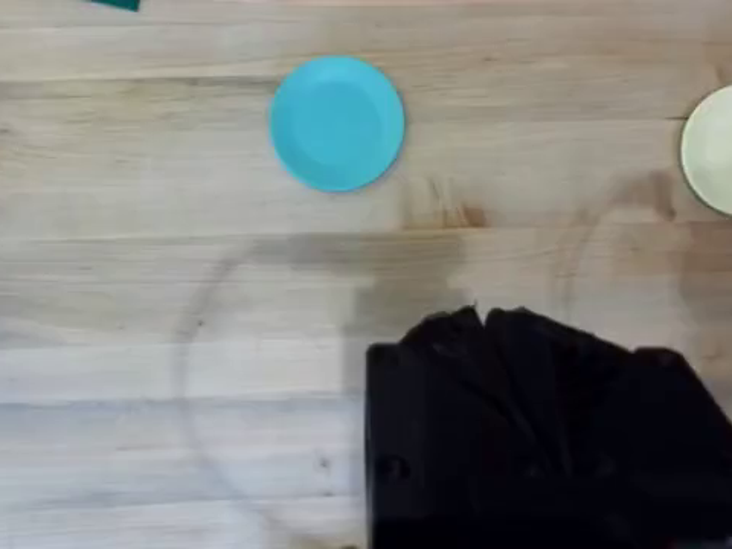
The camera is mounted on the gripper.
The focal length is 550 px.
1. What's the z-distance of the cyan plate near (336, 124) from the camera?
about 47.7 centimeters
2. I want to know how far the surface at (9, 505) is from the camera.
about 46.4 centimeters
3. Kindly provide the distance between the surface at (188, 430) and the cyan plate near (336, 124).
about 29.1 centimeters
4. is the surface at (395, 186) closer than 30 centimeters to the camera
no
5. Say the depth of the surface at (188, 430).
about 47.1 centimeters
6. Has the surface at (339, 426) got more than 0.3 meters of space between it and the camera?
yes
